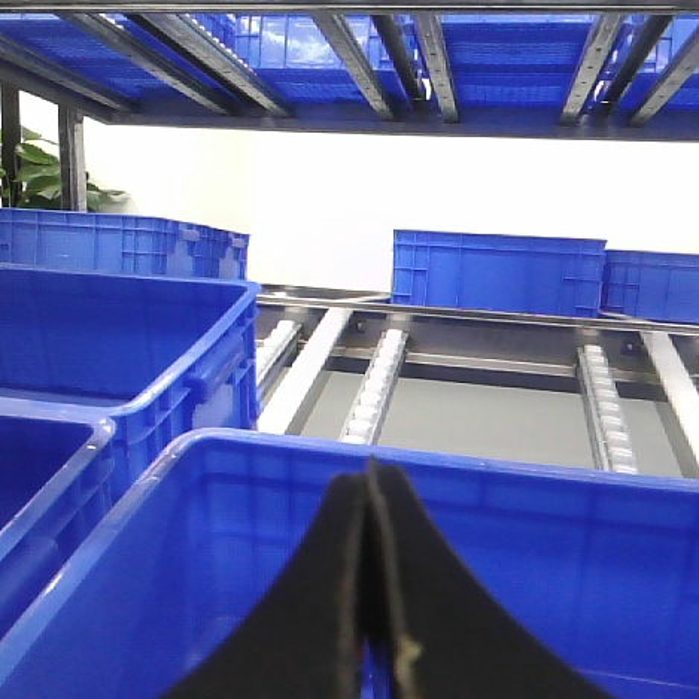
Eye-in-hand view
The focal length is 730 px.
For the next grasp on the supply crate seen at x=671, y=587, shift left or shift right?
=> Right!
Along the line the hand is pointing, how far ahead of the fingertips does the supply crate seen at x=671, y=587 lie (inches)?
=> Looks like 11.7 inches.
